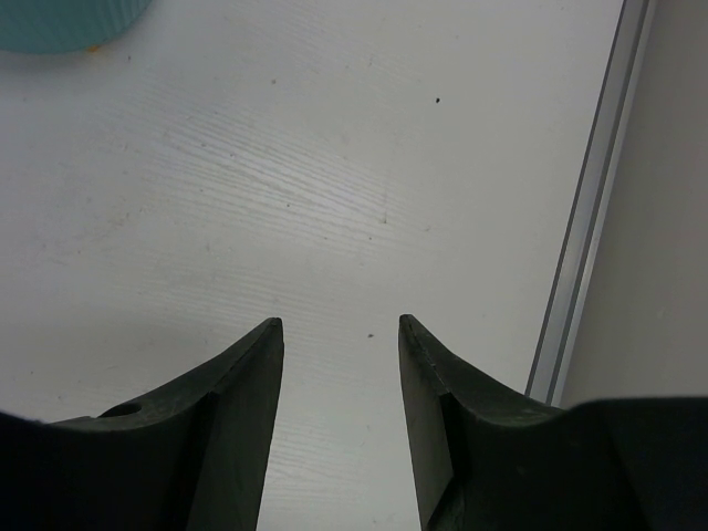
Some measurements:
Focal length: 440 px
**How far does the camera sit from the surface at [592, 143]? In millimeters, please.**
418 mm

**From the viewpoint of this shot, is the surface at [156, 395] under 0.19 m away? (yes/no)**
Yes

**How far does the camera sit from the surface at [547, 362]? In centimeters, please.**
41.2 cm

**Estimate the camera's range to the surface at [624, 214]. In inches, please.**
17.3 in

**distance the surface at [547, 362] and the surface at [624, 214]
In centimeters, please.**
17.3 cm

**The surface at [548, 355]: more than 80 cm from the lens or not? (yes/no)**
No

